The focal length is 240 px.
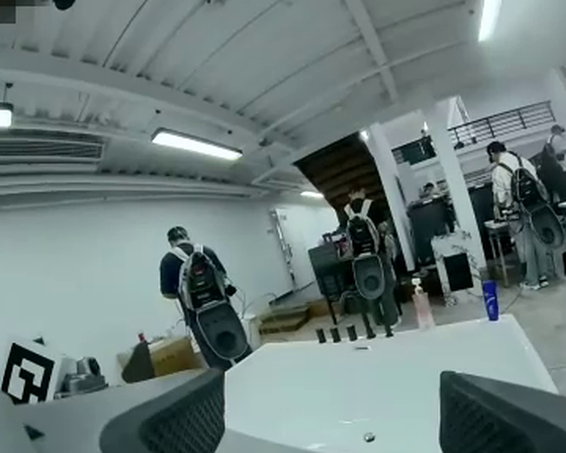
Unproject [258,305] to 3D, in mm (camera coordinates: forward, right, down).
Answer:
(4226, -474, 1429)

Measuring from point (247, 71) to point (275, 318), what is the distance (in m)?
3.352

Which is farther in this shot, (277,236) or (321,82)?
(277,236)

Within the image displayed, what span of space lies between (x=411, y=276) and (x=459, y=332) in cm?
247.4

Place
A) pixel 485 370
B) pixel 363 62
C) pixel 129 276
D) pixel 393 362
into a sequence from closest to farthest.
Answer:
pixel 485 370, pixel 393 362, pixel 363 62, pixel 129 276

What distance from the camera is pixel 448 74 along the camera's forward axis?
246.9 cm

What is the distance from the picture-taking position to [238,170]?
4224mm

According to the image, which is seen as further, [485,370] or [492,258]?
[492,258]

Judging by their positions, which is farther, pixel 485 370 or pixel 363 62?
pixel 363 62

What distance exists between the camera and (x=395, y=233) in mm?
3529

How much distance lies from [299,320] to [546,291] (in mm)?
3292

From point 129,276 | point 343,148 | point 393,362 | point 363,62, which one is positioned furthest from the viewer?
point 343,148

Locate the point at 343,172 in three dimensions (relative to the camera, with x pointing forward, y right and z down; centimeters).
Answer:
(439.2, 111.1, -104.4)

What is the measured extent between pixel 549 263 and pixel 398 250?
207.1 centimetres

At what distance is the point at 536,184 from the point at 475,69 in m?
1.828

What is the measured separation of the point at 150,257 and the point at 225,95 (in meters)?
2.169

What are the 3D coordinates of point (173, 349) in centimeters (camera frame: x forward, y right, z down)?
(210.4, -110.8, 115.3)

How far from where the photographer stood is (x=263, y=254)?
190.85 inches

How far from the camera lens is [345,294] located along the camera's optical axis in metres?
3.116

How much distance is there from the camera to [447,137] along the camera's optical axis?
2574mm

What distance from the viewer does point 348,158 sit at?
4.169 meters

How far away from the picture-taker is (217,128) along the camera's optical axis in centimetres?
297.7

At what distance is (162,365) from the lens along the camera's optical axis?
1.944 meters
